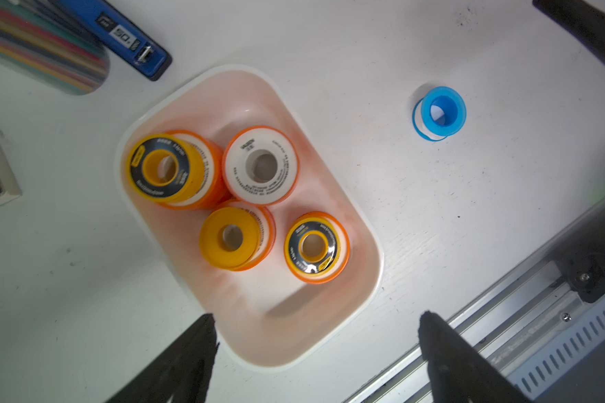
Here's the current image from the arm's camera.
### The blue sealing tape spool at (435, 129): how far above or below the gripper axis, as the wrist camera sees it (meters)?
0.032 meters up in the wrist view.

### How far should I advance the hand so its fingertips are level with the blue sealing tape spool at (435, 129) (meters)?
0.201 meters more.

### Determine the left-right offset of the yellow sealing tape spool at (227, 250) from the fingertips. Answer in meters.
Should be 0.097 meters to the left.

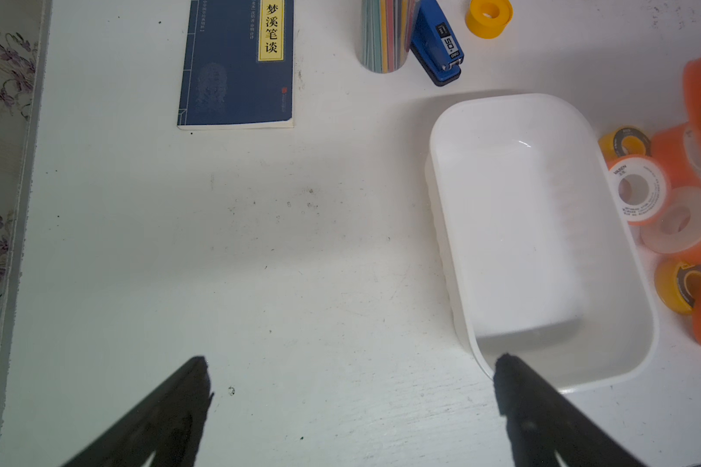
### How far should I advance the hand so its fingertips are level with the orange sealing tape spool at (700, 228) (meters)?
0.171 meters more.

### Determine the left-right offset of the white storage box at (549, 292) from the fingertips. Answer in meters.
Should be 0.196 meters to the right.

